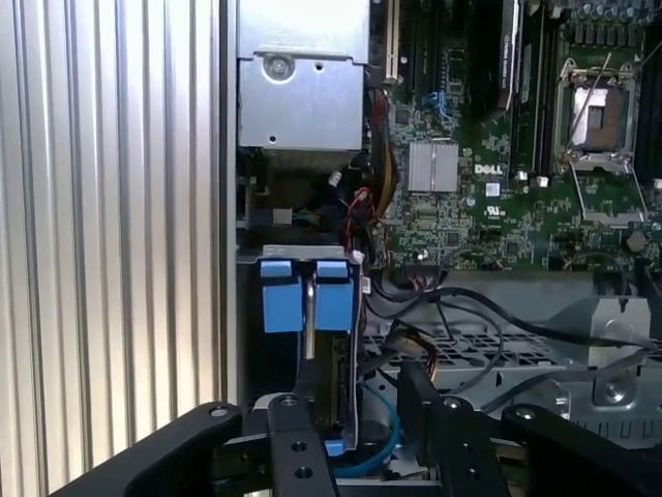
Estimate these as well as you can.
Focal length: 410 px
### Given 20 inches, is the spot at (407, 133) nearer the camera than that?
Yes.

### I need to know which is nearer the camera, the spot at (137, 217) or the spot at (239, 50). Reply in plain English.
Of the spot at (137, 217) and the spot at (239, 50), the lower depth value goes to the spot at (239, 50).

### Camera-to-spot at (445, 311) range? A rough figure will do. Reply in plain English.
The range from the camera to the spot at (445, 311) is 15 inches.

